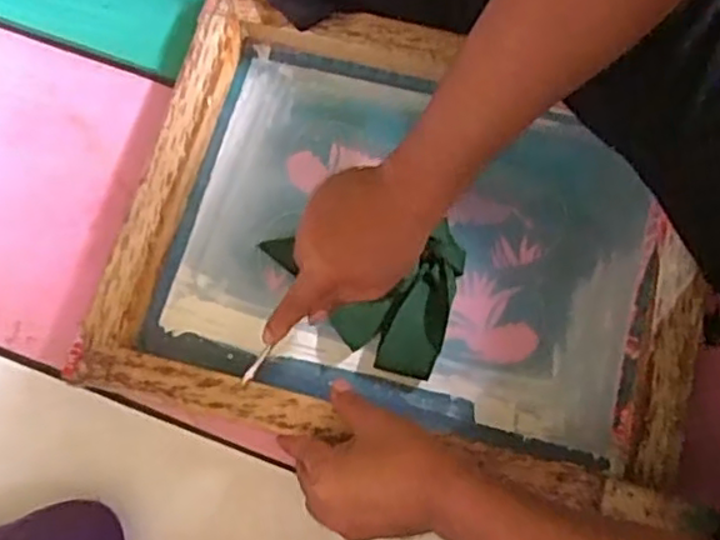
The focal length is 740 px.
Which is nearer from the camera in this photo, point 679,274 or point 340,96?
point 679,274

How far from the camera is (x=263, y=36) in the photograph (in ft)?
2.158

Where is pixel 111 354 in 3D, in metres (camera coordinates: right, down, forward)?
(-0.192, 0.065, 0.586)

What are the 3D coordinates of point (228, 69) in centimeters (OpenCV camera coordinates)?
(-11.5, -17.6, 65.4)

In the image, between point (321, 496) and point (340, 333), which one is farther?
point (340, 333)

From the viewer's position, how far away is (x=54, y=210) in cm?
66.2

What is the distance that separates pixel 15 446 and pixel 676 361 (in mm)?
520

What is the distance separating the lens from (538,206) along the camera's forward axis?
24.37 inches

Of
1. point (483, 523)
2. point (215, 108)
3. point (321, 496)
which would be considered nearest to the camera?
point (483, 523)

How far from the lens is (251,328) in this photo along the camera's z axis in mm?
618

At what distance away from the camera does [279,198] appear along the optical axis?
2.101 feet

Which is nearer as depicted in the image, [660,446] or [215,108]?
[660,446]

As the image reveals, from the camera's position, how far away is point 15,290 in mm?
642

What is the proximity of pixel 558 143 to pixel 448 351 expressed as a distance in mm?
195

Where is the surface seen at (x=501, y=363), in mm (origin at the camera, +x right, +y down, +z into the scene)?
(117, 76, 607)

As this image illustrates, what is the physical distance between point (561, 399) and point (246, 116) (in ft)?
1.195

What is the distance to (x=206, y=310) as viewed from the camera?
0.626 metres

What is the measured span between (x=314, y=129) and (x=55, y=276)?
255mm

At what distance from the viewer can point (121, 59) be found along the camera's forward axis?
2.280ft

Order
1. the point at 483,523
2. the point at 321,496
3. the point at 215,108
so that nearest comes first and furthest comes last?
the point at 483,523 → the point at 321,496 → the point at 215,108

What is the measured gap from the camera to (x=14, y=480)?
1.952ft

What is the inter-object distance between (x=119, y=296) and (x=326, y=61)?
0.273 m

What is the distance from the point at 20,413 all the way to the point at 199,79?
0.312 metres
